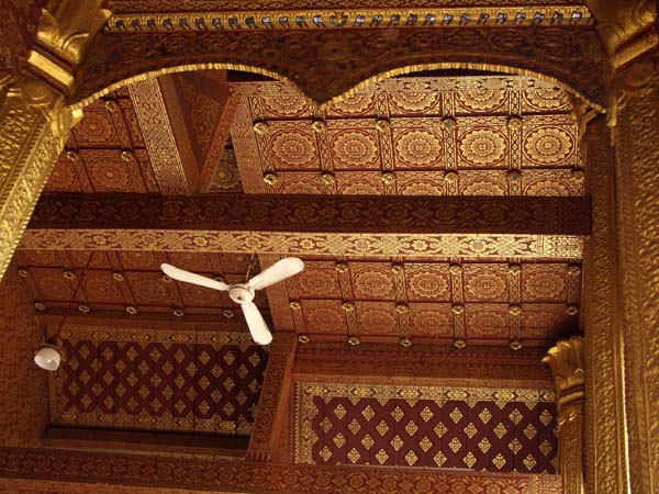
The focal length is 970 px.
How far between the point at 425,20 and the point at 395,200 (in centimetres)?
219

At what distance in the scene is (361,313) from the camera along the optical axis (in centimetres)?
929

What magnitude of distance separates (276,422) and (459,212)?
3071 millimetres

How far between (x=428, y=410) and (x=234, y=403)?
6.42ft

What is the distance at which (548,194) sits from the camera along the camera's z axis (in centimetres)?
781

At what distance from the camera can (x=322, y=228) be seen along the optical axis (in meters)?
7.03

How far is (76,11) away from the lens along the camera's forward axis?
5109mm

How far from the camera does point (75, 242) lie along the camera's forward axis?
7414 mm

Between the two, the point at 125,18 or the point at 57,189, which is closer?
the point at 125,18

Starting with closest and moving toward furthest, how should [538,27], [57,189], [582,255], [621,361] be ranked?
[621,361], [538,27], [582,255], [57,189]

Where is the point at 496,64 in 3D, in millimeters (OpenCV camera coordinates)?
(832, -909, 4828)

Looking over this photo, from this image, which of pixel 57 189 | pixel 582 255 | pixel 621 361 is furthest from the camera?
pixel 57 189

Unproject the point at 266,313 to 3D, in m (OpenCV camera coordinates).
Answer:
(-0.63, 0.66, 9.69)

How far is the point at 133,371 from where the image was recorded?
393 inches

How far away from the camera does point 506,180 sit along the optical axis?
25.3ft

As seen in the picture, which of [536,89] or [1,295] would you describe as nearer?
[536,89]

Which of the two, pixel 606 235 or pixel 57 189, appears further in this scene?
pixel 57 189

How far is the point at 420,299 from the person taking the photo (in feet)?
29.7

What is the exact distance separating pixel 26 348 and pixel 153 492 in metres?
2.28

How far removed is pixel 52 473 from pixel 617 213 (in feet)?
19.7

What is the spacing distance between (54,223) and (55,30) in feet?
8.37

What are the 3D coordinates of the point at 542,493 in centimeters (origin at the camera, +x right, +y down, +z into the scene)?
(182, 212, 834)

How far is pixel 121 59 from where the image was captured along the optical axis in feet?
16.9
